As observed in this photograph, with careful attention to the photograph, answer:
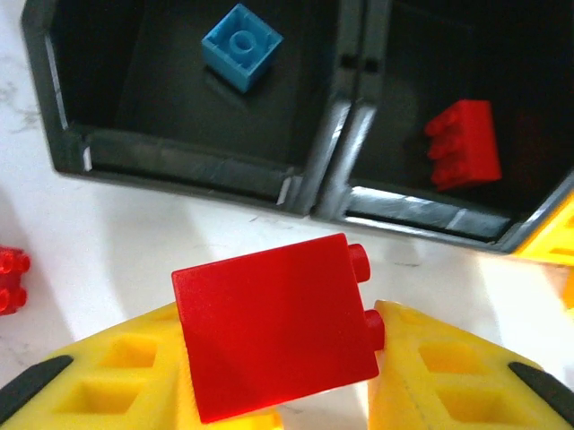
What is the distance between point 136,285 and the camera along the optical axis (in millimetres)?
184

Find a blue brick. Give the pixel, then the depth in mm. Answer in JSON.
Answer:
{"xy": [241, 45], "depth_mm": 199}

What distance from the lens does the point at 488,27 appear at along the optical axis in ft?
0.773

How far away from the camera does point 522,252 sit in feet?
0.643

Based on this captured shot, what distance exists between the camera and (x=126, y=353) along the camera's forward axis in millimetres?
68

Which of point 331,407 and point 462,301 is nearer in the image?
point 331,407

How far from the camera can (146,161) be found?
0.521 ft

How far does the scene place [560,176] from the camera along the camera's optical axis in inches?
6.59

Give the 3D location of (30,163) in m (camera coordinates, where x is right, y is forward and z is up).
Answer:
(-0.135, 0.183, 0.026)

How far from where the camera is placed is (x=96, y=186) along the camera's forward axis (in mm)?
188

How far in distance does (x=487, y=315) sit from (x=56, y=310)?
0.248 metres

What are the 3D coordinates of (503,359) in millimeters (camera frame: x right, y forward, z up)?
(40, 64, -27)

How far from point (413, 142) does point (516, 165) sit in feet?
0.198

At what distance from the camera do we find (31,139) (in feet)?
0.609

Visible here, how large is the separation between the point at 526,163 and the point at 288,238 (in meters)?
0.136

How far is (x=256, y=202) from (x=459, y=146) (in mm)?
125

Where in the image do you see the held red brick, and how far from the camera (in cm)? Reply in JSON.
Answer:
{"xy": [273, 331], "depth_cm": 7.2}

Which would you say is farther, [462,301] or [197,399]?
[462,301]
